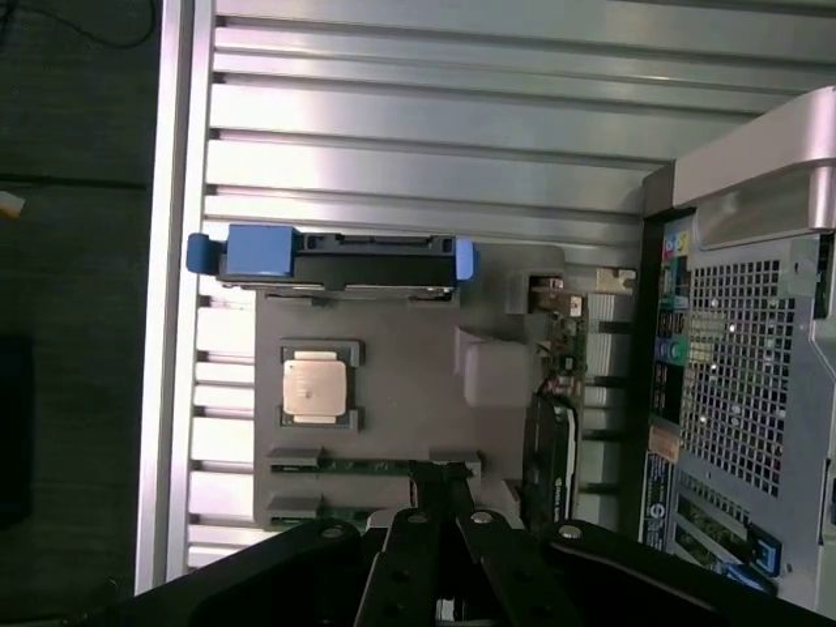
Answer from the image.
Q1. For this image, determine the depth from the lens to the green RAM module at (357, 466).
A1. 354 mm

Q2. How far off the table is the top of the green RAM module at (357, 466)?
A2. 30 mm

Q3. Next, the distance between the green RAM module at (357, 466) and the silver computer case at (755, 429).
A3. 237 mm

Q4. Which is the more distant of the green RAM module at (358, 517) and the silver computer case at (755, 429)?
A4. the green RAM module

